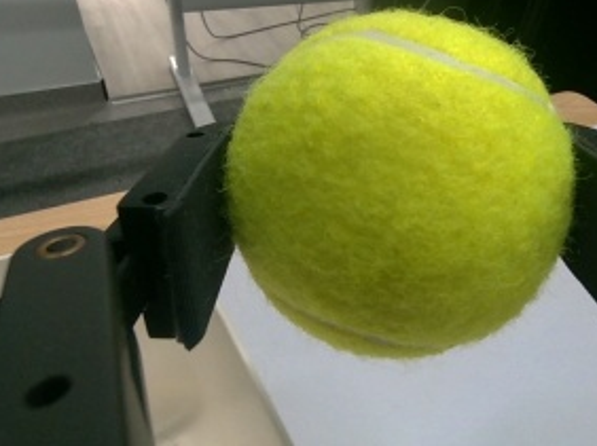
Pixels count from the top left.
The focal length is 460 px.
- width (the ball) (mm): 69
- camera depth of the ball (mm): 76
